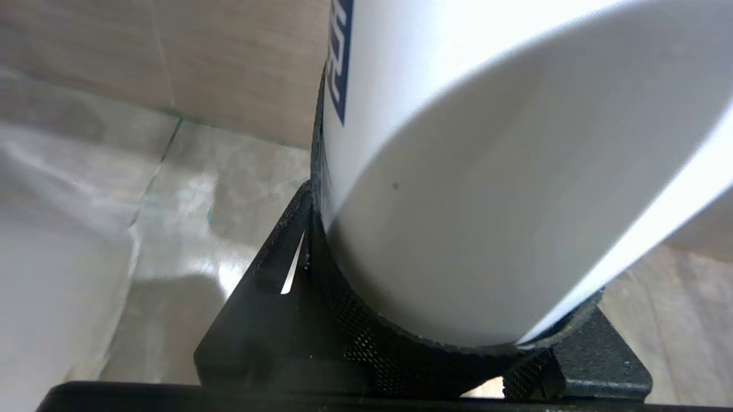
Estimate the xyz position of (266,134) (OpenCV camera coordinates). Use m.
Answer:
(-0.119, -0.086, 0.431)

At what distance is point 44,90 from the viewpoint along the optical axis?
1.278 ft

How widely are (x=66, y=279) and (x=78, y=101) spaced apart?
19.5 centimetres

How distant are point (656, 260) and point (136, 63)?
62.7cm

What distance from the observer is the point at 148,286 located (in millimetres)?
337

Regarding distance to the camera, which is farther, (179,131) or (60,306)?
(179,131)

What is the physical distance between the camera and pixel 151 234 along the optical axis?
0.36m

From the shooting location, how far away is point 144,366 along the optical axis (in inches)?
12.10

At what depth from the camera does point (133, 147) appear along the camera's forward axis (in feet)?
1.28

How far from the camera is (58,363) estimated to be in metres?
0.29

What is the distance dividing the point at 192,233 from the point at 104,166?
0.11 m

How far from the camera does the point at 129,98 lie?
1.320 feet

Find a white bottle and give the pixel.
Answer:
[469, 172]

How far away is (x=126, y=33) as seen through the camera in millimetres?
336

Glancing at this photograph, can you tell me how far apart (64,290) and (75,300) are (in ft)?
0.04

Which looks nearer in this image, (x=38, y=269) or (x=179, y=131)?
(x=38, y=269)

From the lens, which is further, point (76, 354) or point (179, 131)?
point (179, 131)

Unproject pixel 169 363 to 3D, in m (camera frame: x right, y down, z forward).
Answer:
(-0.169, 0.130, 0.312)
